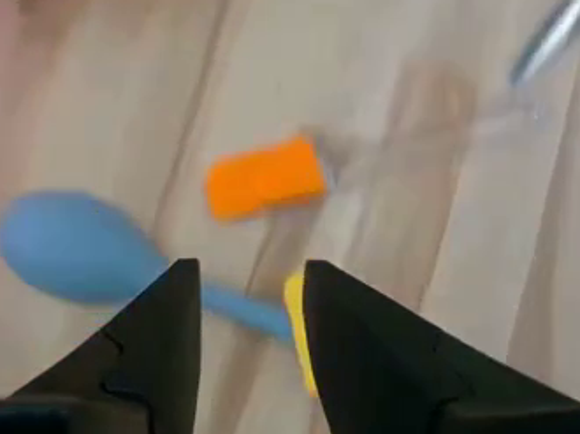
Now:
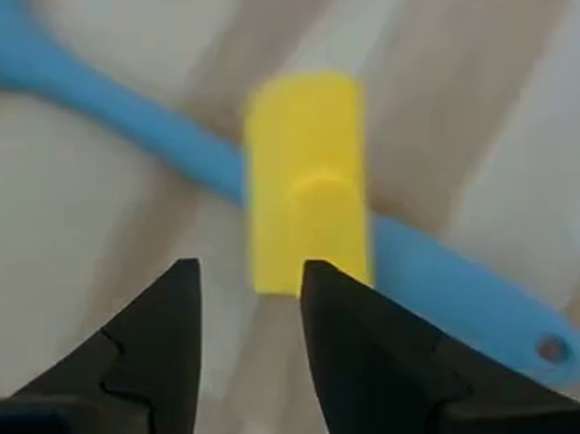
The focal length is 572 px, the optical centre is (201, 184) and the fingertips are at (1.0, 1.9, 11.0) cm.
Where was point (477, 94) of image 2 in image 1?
[416, 255]
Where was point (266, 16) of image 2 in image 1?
[285, 231]
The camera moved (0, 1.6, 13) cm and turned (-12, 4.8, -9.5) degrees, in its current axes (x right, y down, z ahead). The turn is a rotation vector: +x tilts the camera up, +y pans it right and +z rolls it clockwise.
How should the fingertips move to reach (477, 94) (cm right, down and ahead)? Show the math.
In image 1: (416, 255)
Lens distortion: small
Without the rotation = (416, 255) rotated by (12, -4.8, 9.5) degrees = (357, 164)
Shift in x = 357 − 477 = -120 px
Pixels from centre = 357 − 201 = 156 px
Depth = (focal length × move right − pixels from centre × move ahead) ÷ shift = (572 × 0 − 156 × 13) ÷ (-120) = (0 − 2028) ÷ (-120) = -2028 ÷ (-120) = 16.9 cm
Right of the camera = (x − centre x) × depth ÷ focal length = (477 − 201) × 16.9 ÷ 572 = 8.2 cm
Down from the camera = (y − centre y) × depth ÷ focal length = (94 − 184) × 16.9 ÷ 572 = -2.7 cm
From the fingertips = (right, down, depth) − fingertips = (8.2, -2.7, 16.9) − (1.0, 1.9, 11.0) = (7.2, -4.6, 5.9) cm
Between the fingers? no
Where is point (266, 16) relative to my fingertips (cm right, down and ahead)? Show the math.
In image 1: (285, 231)
Lens distortion: small
Without the rotation = (285, 231) rotated by (12, -4.8, 9.5) degrees = (238, 121)
Shift in y = 121 − 16 = 105 px
Pixels from centre = 121 − 184 = -63 px
Depth = (focal length × move down − pixels from centre × move ahead) ÷ shift = (572 × 1.6 − (-63) × 13) ÷ 105 = (915.2 − (-819)) ÷ 105 = 1734.2 ÷ 105 = 16.5 cm
Right of the camera = (x − centre x) × depth ÷ focal length = (266 − 201) × 16.5 ÷ 572 = 1.9 cm
Down from the camera = (y − centre y) × depth ÷ focal length = (16 − 184) × 16.5 ÷ 572 = -4.8 cm
From the fingertips = (right, down, depth) − fingertips = (1.9, -4.8, 16.5) − (1.0, 1.9, 11.0) = (0.9, -6.7, 5.5) cm
Between the fingers? no
